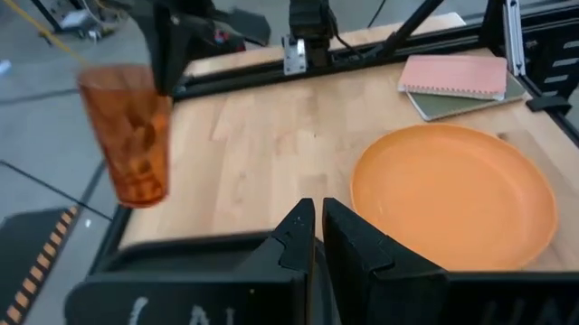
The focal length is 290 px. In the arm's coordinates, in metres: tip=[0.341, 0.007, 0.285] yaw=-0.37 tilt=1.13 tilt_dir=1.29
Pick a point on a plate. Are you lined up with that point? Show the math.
Plate: at (450, 192)
Where the gripper would land if it went straight down: below the image
Offset right in the image: about 0.176 m
Offset up in the image: about 0.214 m
Image right, in the arm's axes = (cos(yaw), sin(yaw)) = (cos(-0.37), sin(-0.37)) = (0.932, -0.362)
Image up, in the arm's axes = (-sin(yaw), cos(yaw)) = (0.362, 0.932)
Move = offset right * image right + offset up * image up = 0.176 * (0.932, -0.362) + 0.214 * (0.362, 0.932) = (0.241, 0.136) m
Goal = tip + move = (0.341, 0.007) + (0.241, 0.136) = (0.582, 0.143) m
Length of the move = sqrt(0.241^2 + 0.136^2) = 0.277 m
Lined up (within 0.02 m)? 0.277 >= 0.02, so no
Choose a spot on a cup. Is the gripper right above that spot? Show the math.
Cup: at (128, 108)
Where the gripper would land if it went straight down: below the image
Offset right in the image: about -0.189 m
Offset up in the image: about 0.183 m
Image right, in the arm's axes = (cos(yaw), sin(yaw)) = (cos(-0.37), sin(-0.37)) = (0.932, -0.362)
Image up, in the arm's axes = (-sin(yaw), cos(yaw)) = (0.362, 0.932)
Move = offset right * image right + offset up * image up = -0.189 * (0.932, -0.362) + 0.183 * (0.362, 0.932) = (-0.110, 0.239) m
Goal = tip + move = (0.341, 0.007) + (-0.110, 0.239) = (0.231, 0.246) m
Length of the move = sqrt((-0.110)^2 + 0.239^2) = 0.263 m
Lined up (within 0.02 m)? 0.263 >= 0.02, so no
